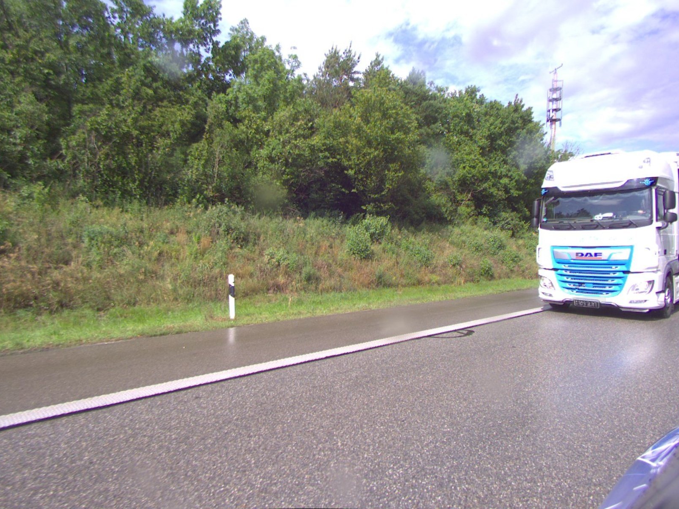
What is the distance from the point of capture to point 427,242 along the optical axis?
21777mm

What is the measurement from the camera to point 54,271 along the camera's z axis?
9.69 metres

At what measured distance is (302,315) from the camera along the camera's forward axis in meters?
9.86

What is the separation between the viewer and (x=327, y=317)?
363 inches

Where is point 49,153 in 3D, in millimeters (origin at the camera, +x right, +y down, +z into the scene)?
(-11822, -3955, 16376)

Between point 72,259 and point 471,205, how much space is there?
84.5 ft

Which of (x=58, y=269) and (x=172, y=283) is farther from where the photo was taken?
(x=172, y=283)

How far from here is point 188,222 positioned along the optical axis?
1523 centimetres

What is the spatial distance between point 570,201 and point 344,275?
7.48 meters

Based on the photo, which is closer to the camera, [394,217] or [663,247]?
[663,247]

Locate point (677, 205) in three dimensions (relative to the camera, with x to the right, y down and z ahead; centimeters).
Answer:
(836, -119, 1100)

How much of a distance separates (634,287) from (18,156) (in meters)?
18.2

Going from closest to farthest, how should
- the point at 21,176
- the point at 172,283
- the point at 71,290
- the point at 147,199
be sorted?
the point at 71,290 → the point at 172,283 → the point at 21,176 → the point at 147,199

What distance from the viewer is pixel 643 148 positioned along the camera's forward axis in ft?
33.0

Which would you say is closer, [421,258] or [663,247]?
[663,247]

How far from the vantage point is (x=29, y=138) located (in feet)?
44.8

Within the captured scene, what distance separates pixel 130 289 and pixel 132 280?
313 mm

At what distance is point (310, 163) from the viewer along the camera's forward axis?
2023cm

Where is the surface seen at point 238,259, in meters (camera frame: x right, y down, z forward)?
(-3.25, 0.15, 13.38)

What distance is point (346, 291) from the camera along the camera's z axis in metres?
14.7

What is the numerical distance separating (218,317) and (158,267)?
3517mm

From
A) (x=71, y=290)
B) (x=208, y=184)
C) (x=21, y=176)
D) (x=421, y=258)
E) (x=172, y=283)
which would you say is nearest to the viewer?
(x=71, y=290)

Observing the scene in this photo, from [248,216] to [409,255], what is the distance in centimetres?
722
